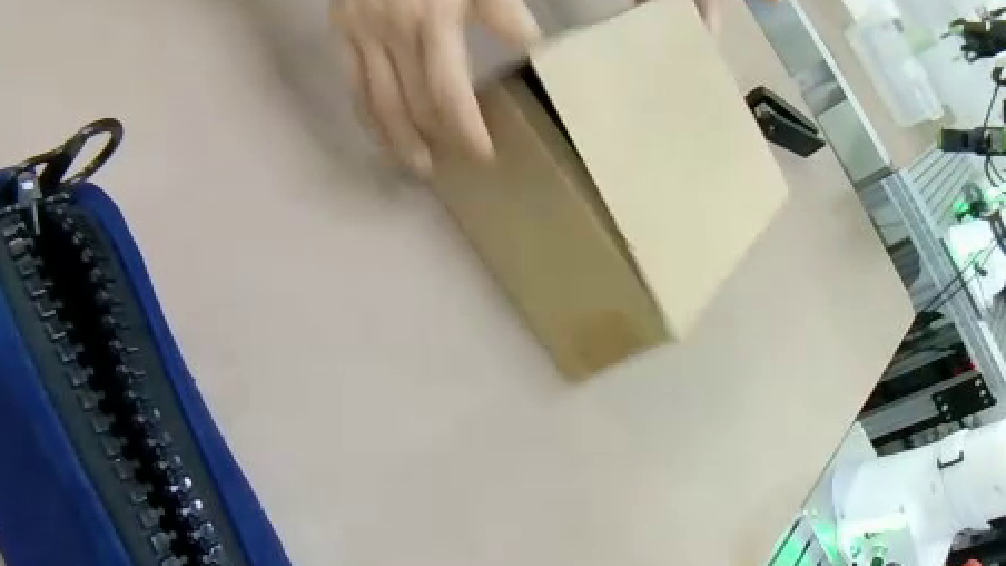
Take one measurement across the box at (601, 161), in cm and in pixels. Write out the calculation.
Real size ≈ 17.7 cm
Edge pixels: (537, 49), (694, 321)
Size in pixels = √((694 − 537)² + (321 − 49)²) = 314 px
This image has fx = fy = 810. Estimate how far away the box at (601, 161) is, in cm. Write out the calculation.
Depth = focal length × real size / size in pixels = 810 × 17.7 / 314 = 45.7 cm
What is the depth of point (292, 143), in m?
0.424
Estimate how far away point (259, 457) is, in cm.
35.2
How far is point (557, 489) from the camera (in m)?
0.471
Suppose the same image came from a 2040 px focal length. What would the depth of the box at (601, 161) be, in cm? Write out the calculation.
Depth = focal length × real size / size in pixels = 2040 × 17.7 / 314 = 115.0 cm
